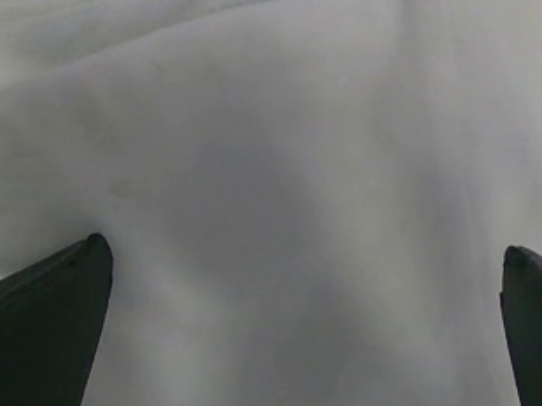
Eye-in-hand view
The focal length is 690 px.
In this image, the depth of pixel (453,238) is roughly 16.8 cm.
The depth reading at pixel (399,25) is 15.0 cm.
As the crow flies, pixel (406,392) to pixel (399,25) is 9.5 cm.
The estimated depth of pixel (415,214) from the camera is 16.5 cm.
